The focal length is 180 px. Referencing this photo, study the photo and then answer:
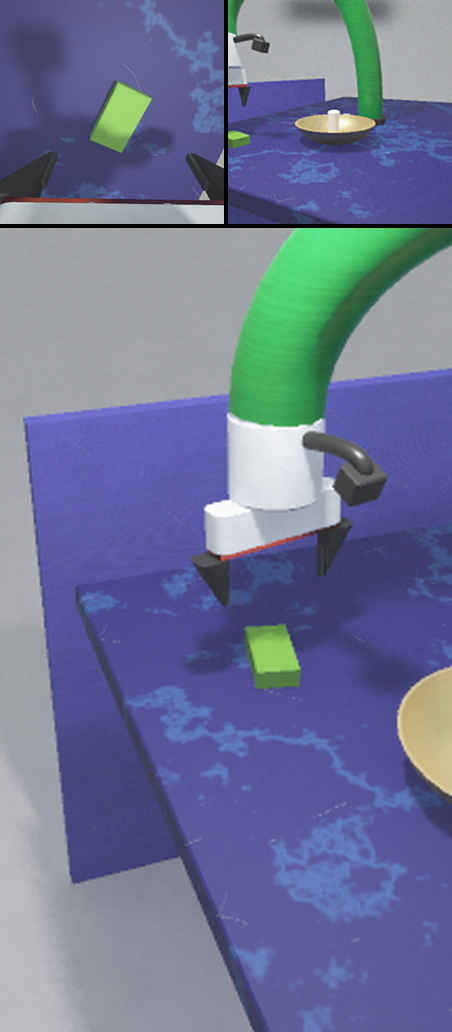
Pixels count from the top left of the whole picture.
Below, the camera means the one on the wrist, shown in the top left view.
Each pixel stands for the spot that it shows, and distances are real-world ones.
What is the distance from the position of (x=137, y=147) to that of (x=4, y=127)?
0.504 feet

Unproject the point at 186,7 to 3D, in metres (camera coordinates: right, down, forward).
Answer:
(0.070, -0.098, 0.174)

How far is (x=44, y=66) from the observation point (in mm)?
184

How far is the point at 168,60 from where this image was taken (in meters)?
0.188

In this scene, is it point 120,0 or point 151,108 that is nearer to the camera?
point 120,0

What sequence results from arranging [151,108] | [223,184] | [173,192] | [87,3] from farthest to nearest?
[173,192] → [151,108] → [87,3] → [223,184]

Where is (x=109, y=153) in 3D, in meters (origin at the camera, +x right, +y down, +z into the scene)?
(-0.003, 0.049, 0.217)

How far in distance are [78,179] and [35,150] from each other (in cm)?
6.4

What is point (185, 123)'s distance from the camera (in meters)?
0.210

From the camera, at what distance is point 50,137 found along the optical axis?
20.8 cm

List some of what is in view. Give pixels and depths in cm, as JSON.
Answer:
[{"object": "block", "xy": [119, 117], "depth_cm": 18.3}]

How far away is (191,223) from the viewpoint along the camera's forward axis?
7.3 cm

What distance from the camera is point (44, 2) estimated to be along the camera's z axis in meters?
0.166

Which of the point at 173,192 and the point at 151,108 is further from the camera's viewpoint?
the point at 173,192

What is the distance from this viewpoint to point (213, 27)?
180mm

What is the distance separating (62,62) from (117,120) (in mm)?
82

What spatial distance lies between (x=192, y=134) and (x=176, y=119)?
2.7 cm

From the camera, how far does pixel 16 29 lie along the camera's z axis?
6.77 inches
